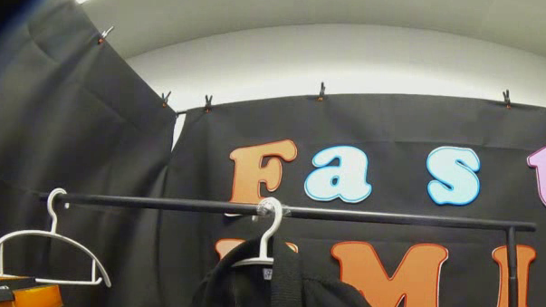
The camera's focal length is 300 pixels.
Quick one: depth of pixel column 532, row 169?
Approx. 77.8 cm.

Does pixel column 496, row 145 fall at a range of less than 40 cm from the camera?
No.

distance from camera to pixel column 170, row 148?
Approx. 143.5 cm.

